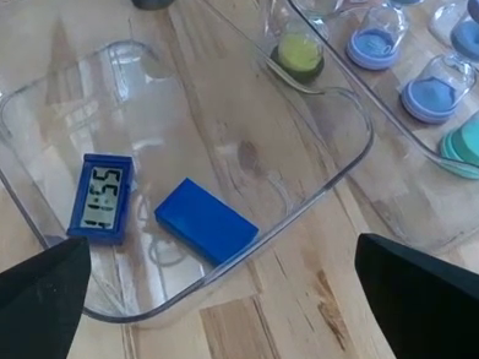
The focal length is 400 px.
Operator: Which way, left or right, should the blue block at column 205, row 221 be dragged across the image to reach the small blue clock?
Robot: Left.
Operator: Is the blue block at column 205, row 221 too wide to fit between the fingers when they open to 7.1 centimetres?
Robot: No.
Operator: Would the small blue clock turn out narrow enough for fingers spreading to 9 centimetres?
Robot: Yes.
